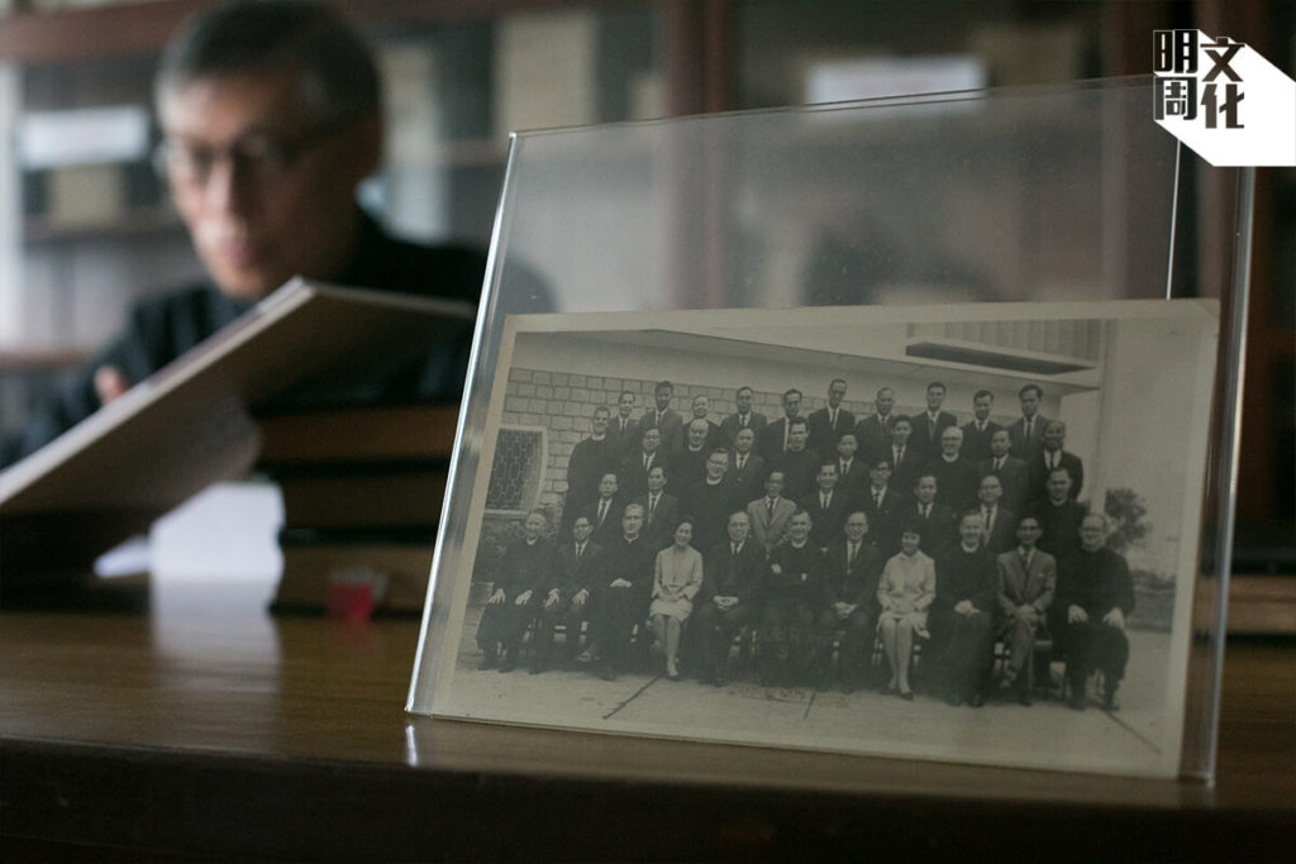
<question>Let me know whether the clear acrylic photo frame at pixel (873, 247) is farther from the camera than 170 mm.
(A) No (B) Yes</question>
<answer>B</answer>
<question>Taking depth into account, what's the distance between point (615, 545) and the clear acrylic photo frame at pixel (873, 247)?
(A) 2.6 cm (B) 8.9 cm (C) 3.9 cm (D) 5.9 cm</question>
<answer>B</answer>
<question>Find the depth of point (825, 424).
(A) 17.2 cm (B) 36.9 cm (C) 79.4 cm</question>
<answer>B</answer>
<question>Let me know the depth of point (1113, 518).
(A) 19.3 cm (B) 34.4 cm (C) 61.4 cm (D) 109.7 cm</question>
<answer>B</answer>
